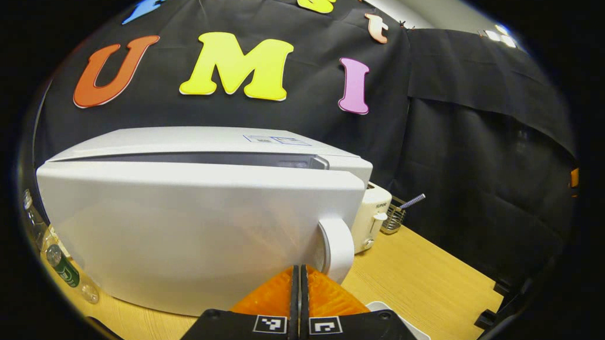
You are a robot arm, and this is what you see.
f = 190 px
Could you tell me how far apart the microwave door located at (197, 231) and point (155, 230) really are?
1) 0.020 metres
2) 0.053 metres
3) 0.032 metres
3
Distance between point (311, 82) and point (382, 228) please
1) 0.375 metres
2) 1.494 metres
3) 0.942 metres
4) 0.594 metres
4
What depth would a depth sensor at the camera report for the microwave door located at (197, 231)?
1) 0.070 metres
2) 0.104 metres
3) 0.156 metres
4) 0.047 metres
2
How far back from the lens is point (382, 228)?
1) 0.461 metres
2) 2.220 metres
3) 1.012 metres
1
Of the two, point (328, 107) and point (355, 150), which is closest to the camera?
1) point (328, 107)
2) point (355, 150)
1
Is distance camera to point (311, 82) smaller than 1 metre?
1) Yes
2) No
1
